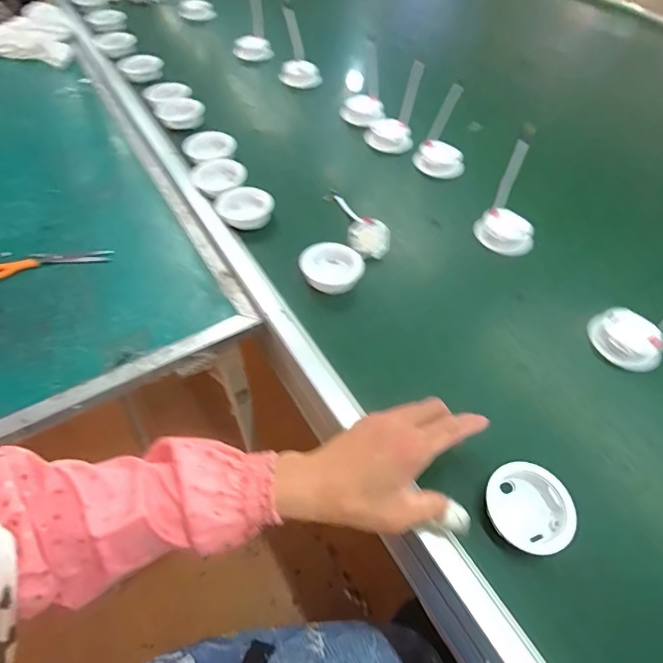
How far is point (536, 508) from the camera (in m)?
0.37
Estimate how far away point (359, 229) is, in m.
0.56
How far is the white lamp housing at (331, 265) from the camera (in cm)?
54.4
